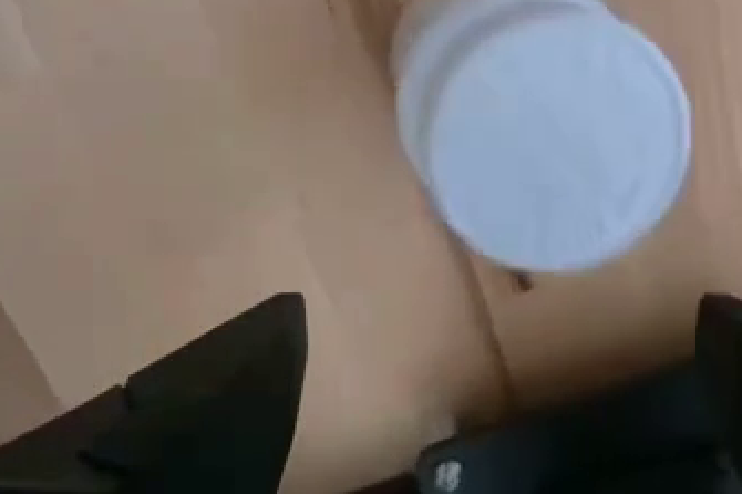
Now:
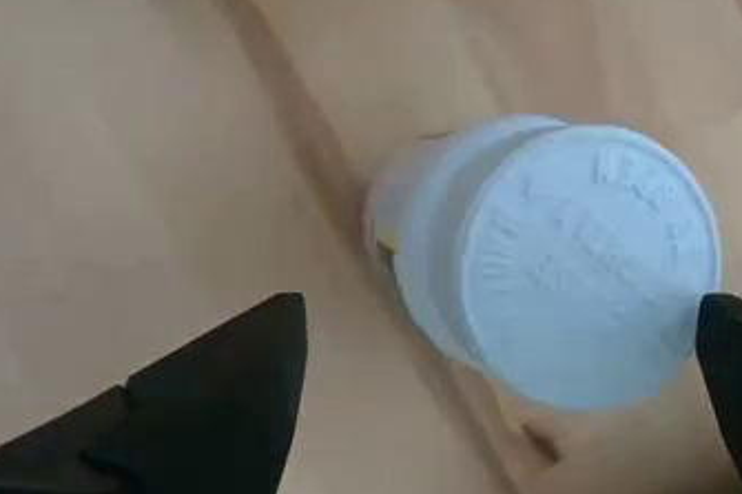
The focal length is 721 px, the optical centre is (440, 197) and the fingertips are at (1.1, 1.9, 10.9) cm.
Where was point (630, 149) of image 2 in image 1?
[620, 52]
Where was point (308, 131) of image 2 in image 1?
out of view
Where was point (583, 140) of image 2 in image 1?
[568, 33]
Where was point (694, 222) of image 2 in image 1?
[668, 125]
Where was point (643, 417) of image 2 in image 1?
[622, 266]
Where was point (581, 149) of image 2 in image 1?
[572, 44]
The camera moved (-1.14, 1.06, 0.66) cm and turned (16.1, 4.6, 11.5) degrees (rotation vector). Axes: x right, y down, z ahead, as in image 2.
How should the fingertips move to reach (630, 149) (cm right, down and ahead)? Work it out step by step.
In image 1: (620, 52)
Lens distortion: small
Without the rotation = (620, 52) rotated by (-16.1, -4.6, -11.5) degrees = (545, 230)
Parallax in x = 545 - 630 = -85 px
Pixels from centre = 545 - 440 = 105 px
Depth = (focal length * move right - pixels from centre * move ahead) / parallax = (721 * (-1.14) - 105 * 0.66) / (-85) = (-821.94 - 69.3) / (-85) = -891.24 / (-85) = 10.5 cm
Right of the camera = (x - centre x) * depth / focal length = (630 - 440) * 10.5 / 721 = 2.8 cm
Down from the camera = (y - centre y) * depth / focal length = (149 - 197) * 10.5 / 721 = -0.7 cm
Offset = (right, down, depth) - fingertips = (2.8, -0.7, 10.5) - (1.1, 1.9, 10.9) = (1.7, -2.6, -0.4) cm
Between the fingers? no
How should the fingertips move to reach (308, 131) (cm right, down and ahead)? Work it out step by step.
In image 1: out of view, so can't triangulate
Estimated depth: about 18.3 cm
Right of the camera = (x - centre x) * depth / focal length = (308 - 440) * 18.3 / 721 = -3.4 cm
Down from the camera = (y - centre y) * depth / focal length = (131 - 197) * 18.3 / 721 = -1.7 cm
Offset = (right, down, depth) - fingertips = (-3.4, -1.7, 18.3) - (1.1, 1.9, 10.9) = (-4.5, -3.6, 7.4) cm
Between the fingers? no
